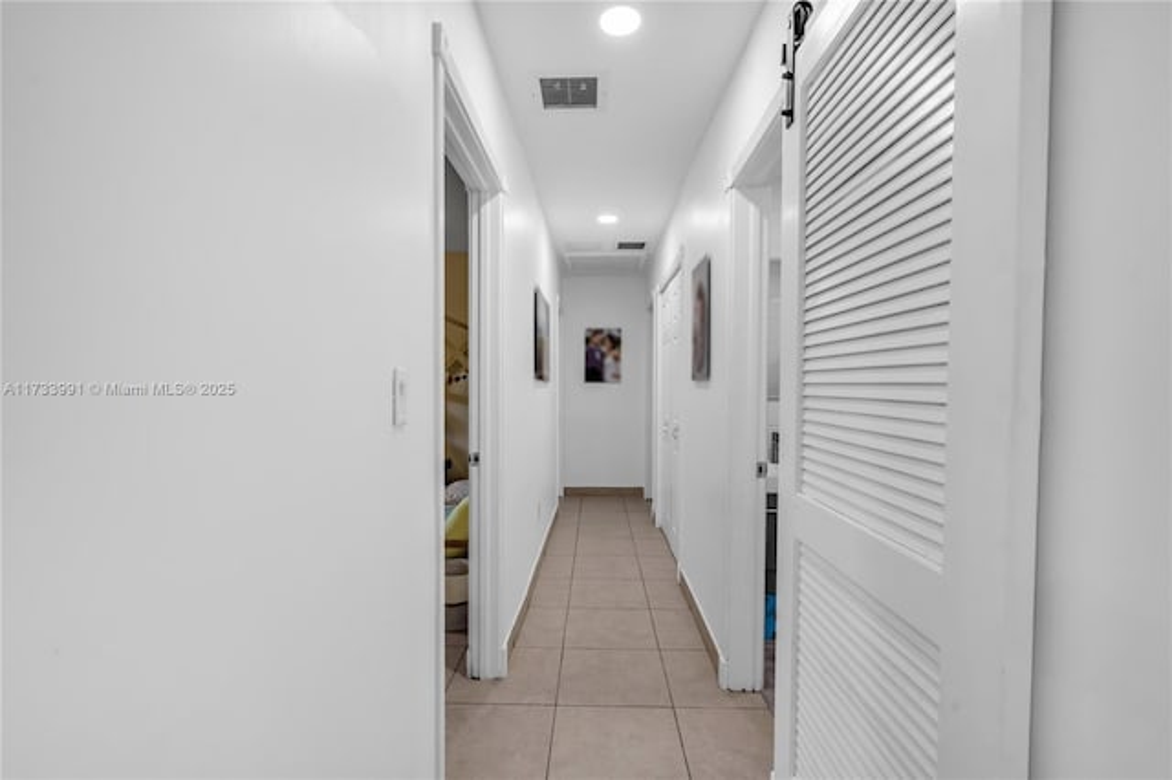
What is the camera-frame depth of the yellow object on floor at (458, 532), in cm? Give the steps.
Edge pixels: (462, 499), (460, 558)
Actual span across the view ≈ 29.8 cm
Apparent span = √((462 − 460)² + (558 − 499)²) = 59 px
Focal length ≈ 580 px
Distance from the camera = focal length × actual span ÷ apparent span = 580 × 29.8 ÷ 59 = 292.9 cm
